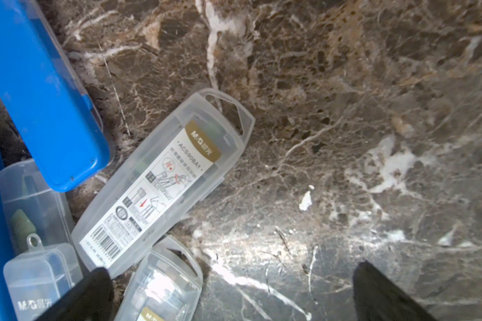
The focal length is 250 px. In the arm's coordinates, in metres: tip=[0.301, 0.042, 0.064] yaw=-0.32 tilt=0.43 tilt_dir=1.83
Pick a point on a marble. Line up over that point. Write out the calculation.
Marble: pixel (413, 162)
Where the gripper would land: (254, 217)
Gap right in the image ≈ 0.080 m
Gap up in the image ≈ 0.036 m
Image right, in the arm's axes = (cos(yaw), sin(yaw)) = (cos(-0.32), sin(-0.32)) = (0.949, -0.315)
Image up, in the arm's axes = (-sin(yaw), cos(yaw)) = (0.315, 0.949)
Move = gap right * image right + gap up * image up = 0.080 * (0.949, -0.315) + 0.036 * (0.315, 0.949) = (0.087, 0.009) m
Target = tip + move = (0.301, 0.042) + (0.087, 0.009) = (0.388, 0.051) m
Length of the move = sqrt(0.087^2 + 0.009^2) = 0.087 m
Already lined up (within 0.02 m)? 0.087 >= 0.02, so no
